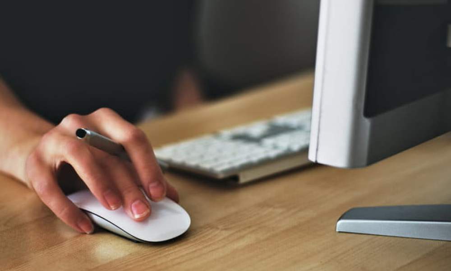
Which sits in front relative to the camera, the white keyboard seen at (244, 148) or the computer mouse seen at (130, 228)?
computer mouse
So is the silver pen seen at (108, 145) further from the camera than 56 cm, would you say?
Yes
Looking at this photo, is the point at (221, 186) or the point at (184, 225) farther from where the picture was taken?
point at (221, 186)
